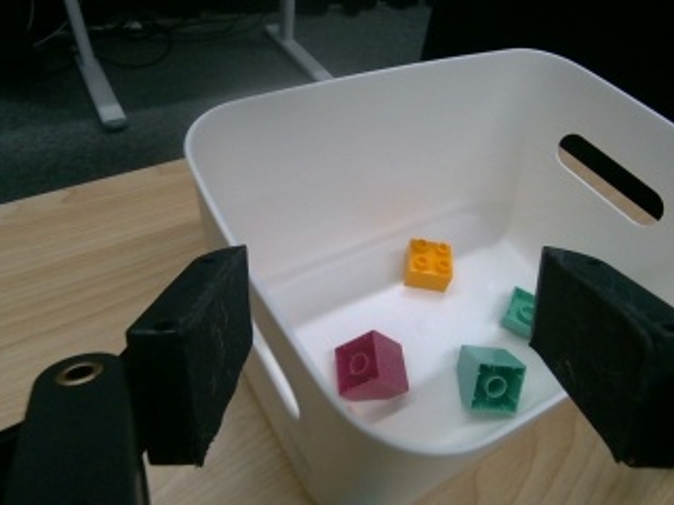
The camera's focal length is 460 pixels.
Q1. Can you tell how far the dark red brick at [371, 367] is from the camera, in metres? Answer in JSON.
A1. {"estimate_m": 0.259}

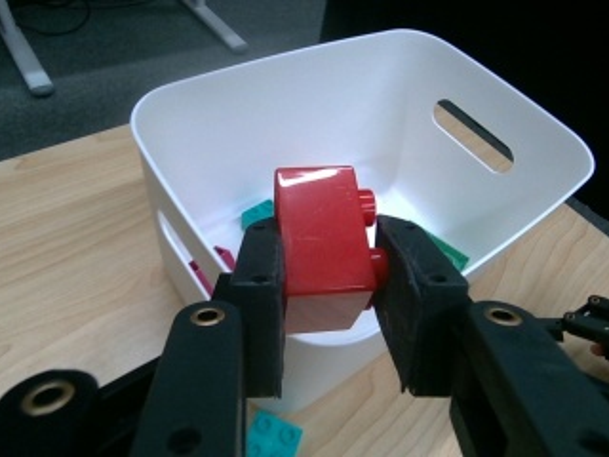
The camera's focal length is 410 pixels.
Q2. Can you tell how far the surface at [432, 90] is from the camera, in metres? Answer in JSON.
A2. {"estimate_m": 0.353}

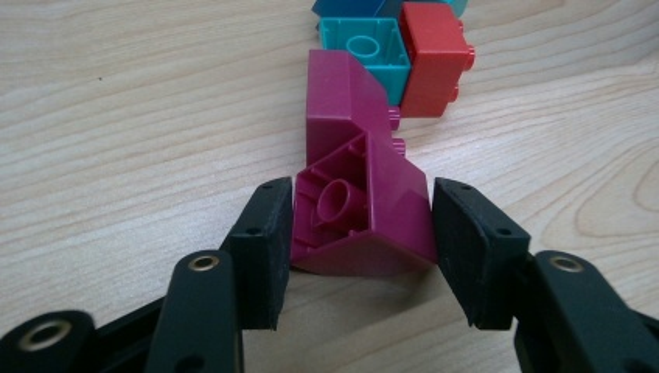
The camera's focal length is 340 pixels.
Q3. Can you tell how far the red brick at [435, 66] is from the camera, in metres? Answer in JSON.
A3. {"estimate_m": 0.120}

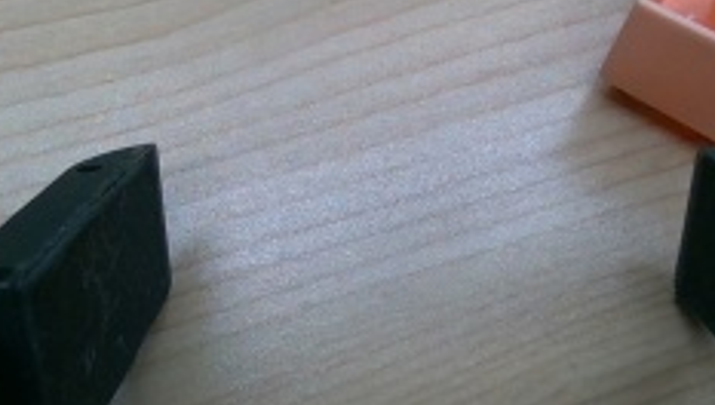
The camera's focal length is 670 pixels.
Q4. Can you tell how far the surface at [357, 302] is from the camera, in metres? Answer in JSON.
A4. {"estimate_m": 0.103}

